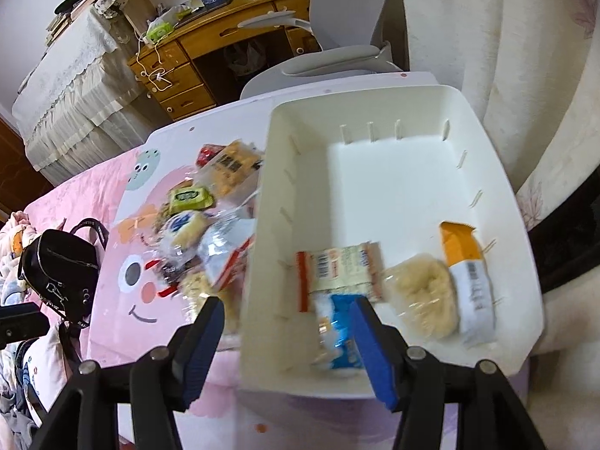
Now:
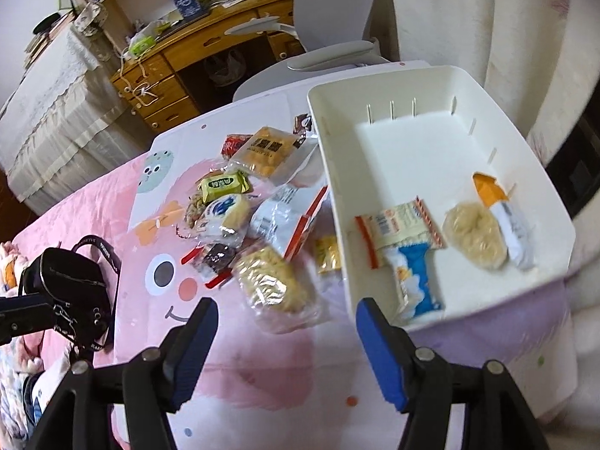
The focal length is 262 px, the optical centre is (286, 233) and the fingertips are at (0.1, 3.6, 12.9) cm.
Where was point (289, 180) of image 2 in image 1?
[245, 202]
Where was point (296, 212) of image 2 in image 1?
[232, 244]
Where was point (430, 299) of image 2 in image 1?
[348, 358]
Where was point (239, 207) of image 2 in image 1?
[192, 225]
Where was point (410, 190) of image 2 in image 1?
[366, 230]
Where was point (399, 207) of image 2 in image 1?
[345, 250]
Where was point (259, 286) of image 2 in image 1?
[194, 307]
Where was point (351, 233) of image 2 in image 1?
[291, 268]
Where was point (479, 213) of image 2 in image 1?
[431, 273]
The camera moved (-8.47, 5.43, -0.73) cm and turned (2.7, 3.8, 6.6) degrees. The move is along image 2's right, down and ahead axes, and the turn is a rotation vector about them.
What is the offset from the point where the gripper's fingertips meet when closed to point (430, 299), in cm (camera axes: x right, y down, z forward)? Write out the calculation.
In image 1: (348, 358)
Lens distortion: too large to triangulate
Estimated depth ≈ 22.5 cm
Right of the camera ≈ 14.2 cm
Down from the camera ≈ 6.6 cm
Offset = (right, down, depth) - fingertips = (14.2, 6.6, 22.5) - (0.1, 3.6, 12.9) = (14.1, 3.0, 9.6) cm
Would closing now pinch that exact spot? no
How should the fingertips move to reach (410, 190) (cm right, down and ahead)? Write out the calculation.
In image 1: (366, 230)
Lens distortion: too large to triangulate
Estimated depth ≈ 30.5 cm
Right of the camera ≈ 15.7 cm
Down from the camera ≈ -5.4 cm
Offset = (right, down, depth) - fingertips = (15.7, -5.4, 30.5) - (0.1, 3.6, 12.9) = (15.6, -9.0, 17.6) cm
Would closing now pinch that exact spot? no
